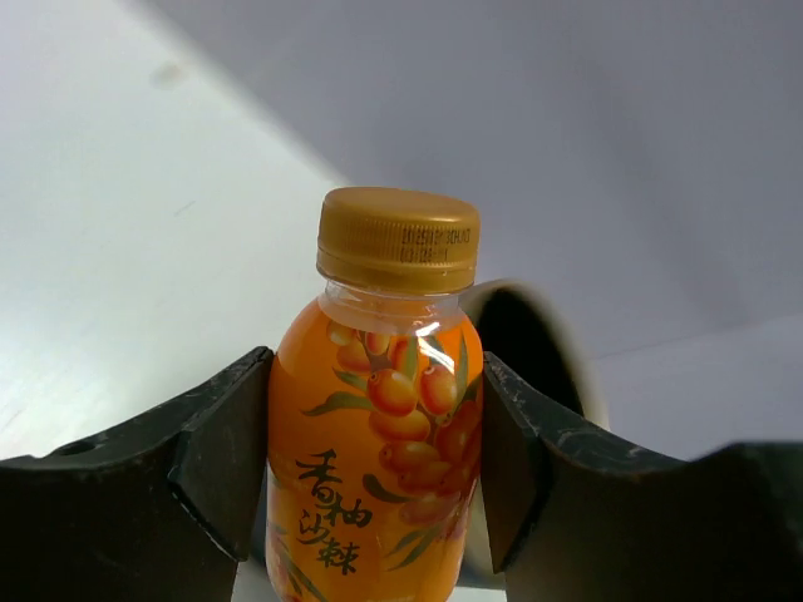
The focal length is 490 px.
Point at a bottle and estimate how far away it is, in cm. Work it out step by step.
Position in the image: (374, 385)
Endpoints: (268, 393), (480, 397)
Span in pixels = sqrt((480 - 268)^2 + (397 - 393)^2) = 212 px
True span: about 4.5 cm
Depth = focal length * true span / span in pixels = 490 * 4.5 / 212 = 10.4 cm
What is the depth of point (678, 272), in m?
0.769
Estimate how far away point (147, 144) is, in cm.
48.8
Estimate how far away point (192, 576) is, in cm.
7.0
